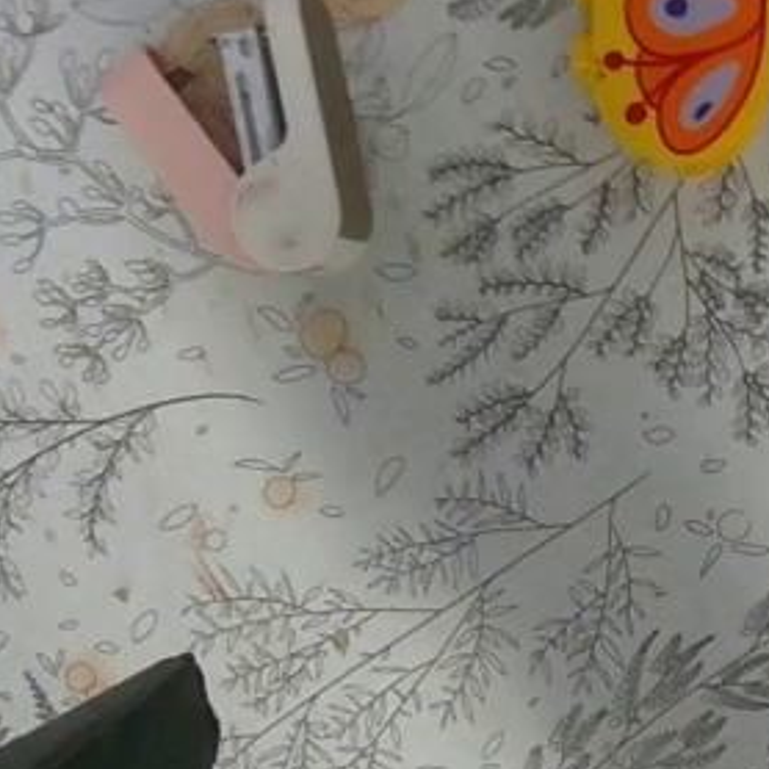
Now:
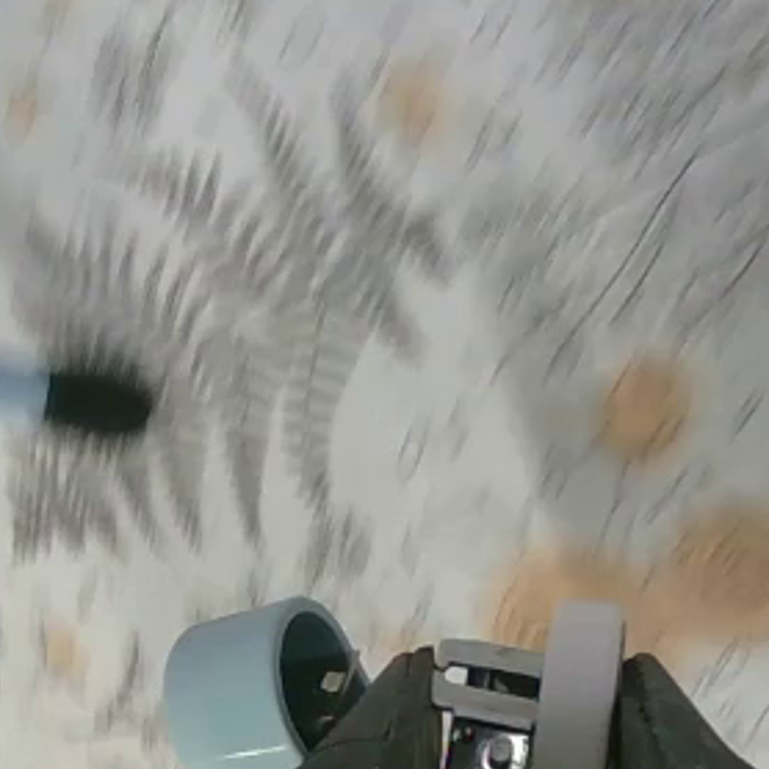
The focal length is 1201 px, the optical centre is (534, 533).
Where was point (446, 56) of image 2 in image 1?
[116, 642]
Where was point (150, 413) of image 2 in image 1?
out of view
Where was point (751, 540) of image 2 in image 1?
out of view
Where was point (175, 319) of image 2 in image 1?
out of view
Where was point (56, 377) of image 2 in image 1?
out of view
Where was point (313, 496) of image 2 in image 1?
out of view
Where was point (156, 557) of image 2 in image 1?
out of view
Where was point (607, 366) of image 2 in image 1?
out of view
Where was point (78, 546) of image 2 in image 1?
out of view
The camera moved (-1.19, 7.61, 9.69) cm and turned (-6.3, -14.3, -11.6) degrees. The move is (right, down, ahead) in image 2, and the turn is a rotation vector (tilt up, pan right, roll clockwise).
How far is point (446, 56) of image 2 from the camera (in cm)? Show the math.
In image 1: (116, 642)
Lens distortion: small
Without the rotation = (116, 642) rotated by (6.3, 14.3, 11.6) degrees = (430, 455)
Shift in y = 455 - 56 = 399 px
Pixels from centre = 455 - 533 = -78 px
Depth = (focal length * move down - pixels from centre * move ahead) / shift = (1201 * 7.61 - (-78) * 9.69) / 399 = (9139.61 - (-755.82)) / 399 = 9895.43 / 399 = 24.8 cm
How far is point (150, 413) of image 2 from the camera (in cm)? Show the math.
In image 1: out of view, so can't triangulate
Depth ~ 29.6 cm
